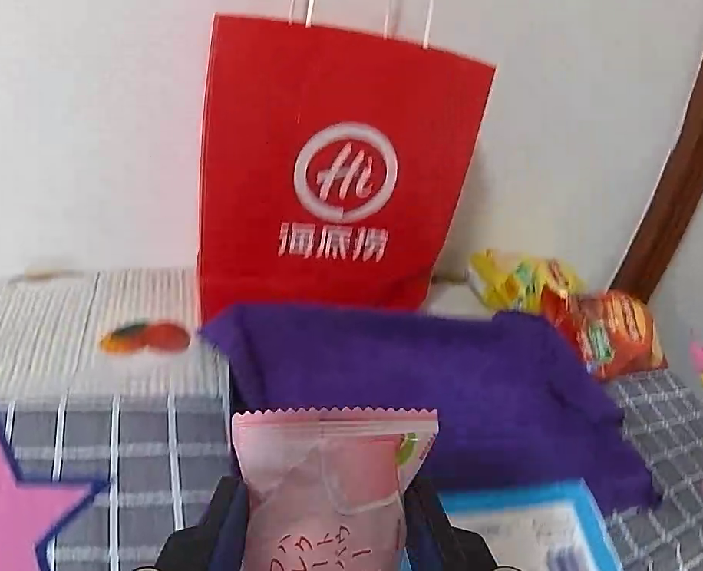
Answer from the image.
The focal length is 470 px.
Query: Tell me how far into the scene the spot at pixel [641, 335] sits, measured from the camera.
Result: About 49.5 cm.
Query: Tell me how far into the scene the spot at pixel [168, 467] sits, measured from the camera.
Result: About 27.9 cm.
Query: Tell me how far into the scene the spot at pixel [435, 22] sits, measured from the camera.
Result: About 42.6 cm.
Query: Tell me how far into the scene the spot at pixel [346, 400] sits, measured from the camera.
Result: About 36.5 cm.
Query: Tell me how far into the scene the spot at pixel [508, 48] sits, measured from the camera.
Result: About 46.2 cm.
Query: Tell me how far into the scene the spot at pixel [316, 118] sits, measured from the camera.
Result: About 34.1 cm.
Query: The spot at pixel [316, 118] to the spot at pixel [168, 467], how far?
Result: About 27.0 cm.
